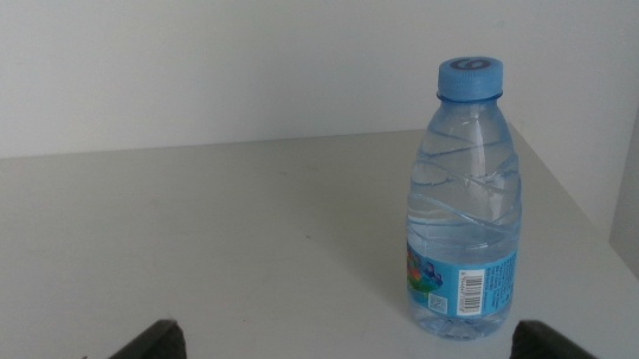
**Looking at the blue cap, how wide is it? (in cm) Number only.**
3.2

